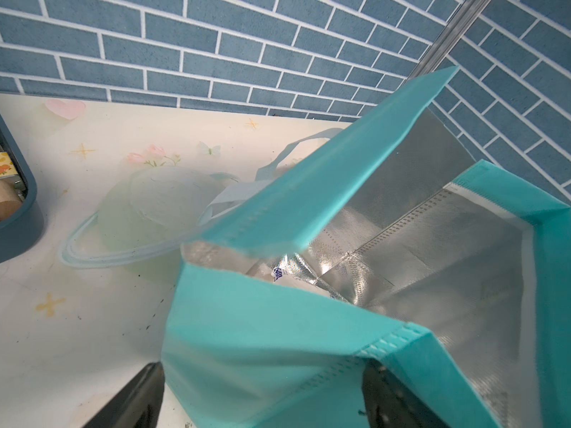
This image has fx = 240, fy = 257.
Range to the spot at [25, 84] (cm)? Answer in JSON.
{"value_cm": 35.9}
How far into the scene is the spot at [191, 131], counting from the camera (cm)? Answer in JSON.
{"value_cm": 45.1}
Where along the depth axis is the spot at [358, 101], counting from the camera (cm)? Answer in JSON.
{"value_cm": 74.6}
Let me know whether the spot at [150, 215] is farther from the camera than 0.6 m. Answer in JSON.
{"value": false}
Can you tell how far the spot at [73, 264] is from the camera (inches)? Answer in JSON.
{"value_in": 9.7}
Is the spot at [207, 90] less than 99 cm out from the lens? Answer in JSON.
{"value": true}
